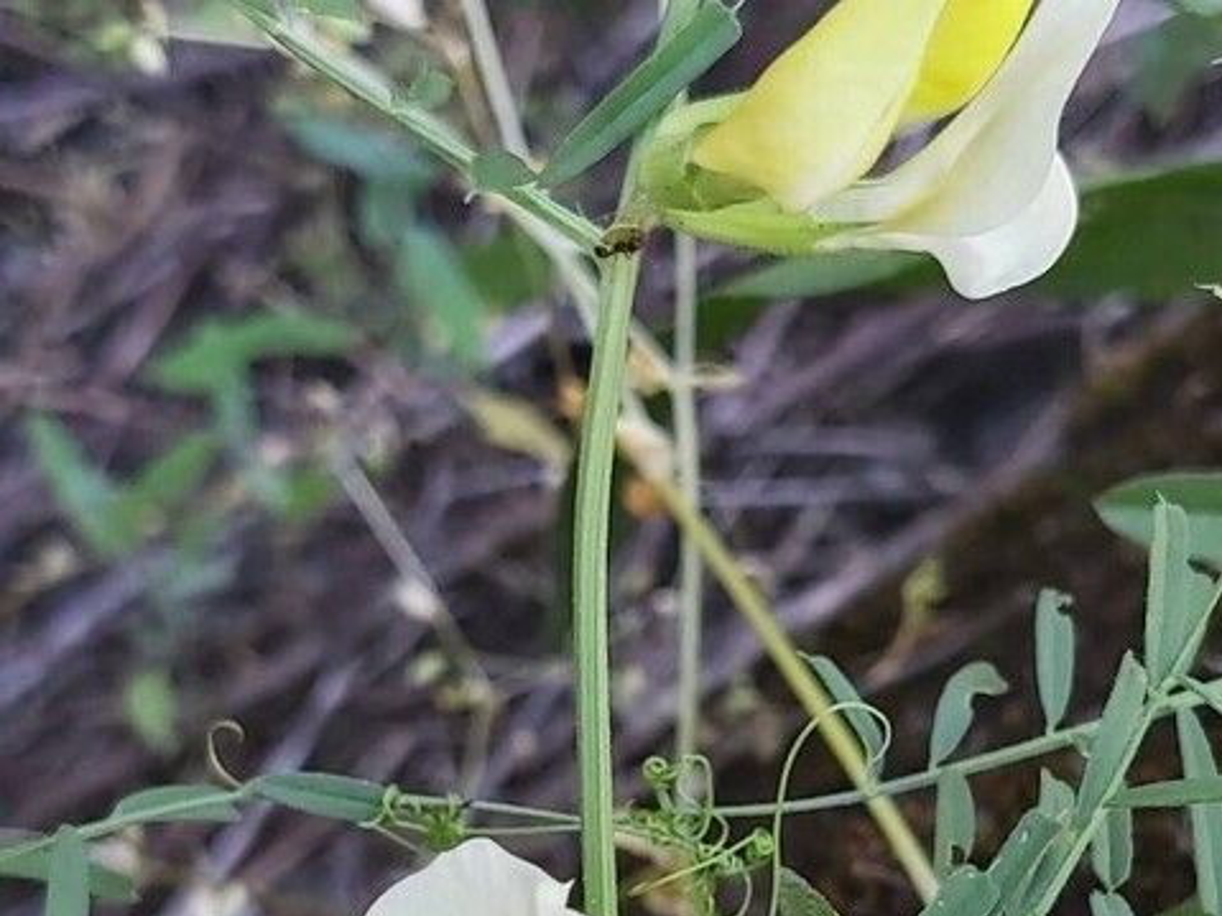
- Give me the width of the green stem located at (598, 588), please. (in centimeters) Tell me briefly.
- Around 0.2 cm across.
- Tell me how far it is between the green calyx located at (715, 192) and the green stem located at (598, 588). (in centimeters) Tell me briefly.
- Roughly 2.3 cm in a straight line.
